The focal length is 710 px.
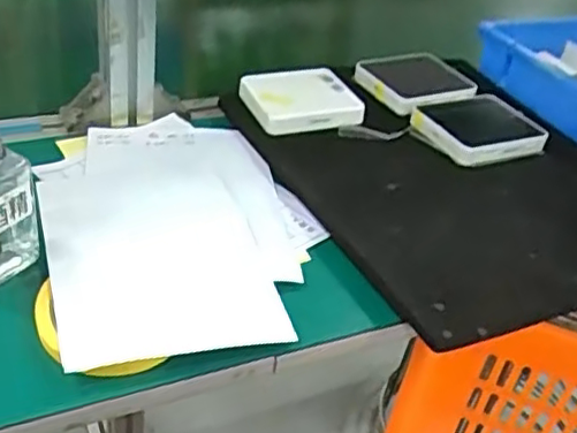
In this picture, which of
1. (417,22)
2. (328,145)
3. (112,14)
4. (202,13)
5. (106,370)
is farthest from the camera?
(417,22)

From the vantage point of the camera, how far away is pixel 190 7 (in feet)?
3.10

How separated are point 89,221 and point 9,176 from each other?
88 millimetres

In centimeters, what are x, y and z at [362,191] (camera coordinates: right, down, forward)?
(5.8, -1.9, 56.4)

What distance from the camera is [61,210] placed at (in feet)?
1.66

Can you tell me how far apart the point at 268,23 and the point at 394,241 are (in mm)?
636

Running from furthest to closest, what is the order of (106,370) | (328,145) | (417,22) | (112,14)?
1. (417,22)
2. (328,145)
3. (112,14)
4. (106,370)

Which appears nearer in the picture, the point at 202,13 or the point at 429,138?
the point at 429,138

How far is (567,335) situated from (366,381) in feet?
2.07

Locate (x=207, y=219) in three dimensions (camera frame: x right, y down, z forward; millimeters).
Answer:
(-61, 2, 539)

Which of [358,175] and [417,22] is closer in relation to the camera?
[358,175]

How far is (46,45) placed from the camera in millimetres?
869

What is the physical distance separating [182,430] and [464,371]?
568 millimetres

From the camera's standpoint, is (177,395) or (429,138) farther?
(429,138)

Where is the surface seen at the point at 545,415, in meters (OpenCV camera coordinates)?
(0.299, 0.232, 0.849)

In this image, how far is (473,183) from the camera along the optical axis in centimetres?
59.0

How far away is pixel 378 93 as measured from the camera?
2.258 feet

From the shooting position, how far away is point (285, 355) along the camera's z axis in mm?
444

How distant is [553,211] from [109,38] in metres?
0.38

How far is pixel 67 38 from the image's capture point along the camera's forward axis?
860 millimetres

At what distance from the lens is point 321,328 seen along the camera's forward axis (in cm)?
46.1

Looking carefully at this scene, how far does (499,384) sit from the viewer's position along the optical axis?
0.84m

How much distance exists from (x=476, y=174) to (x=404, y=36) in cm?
73.7
